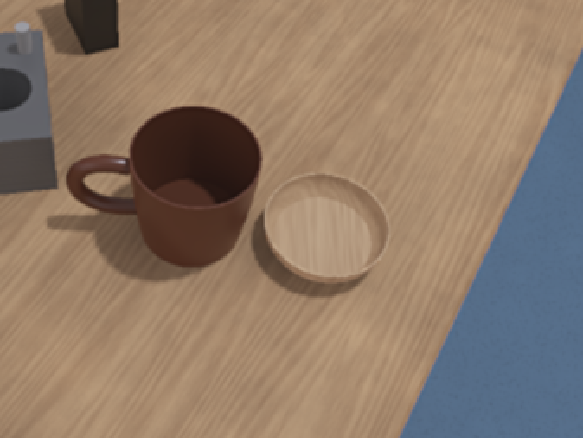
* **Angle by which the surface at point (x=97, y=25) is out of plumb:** 0°
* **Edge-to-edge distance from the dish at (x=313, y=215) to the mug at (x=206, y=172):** 1.0 centimeters
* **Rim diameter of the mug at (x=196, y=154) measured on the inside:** 6.8 centimeters
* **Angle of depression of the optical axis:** 54°
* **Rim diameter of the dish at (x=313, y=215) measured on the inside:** 7.0 centimeters
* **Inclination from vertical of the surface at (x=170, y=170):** 7°
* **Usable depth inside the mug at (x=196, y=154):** 5.9 centimeters
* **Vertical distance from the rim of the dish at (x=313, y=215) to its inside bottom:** 1.5 centimeters
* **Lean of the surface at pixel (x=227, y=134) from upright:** 3°
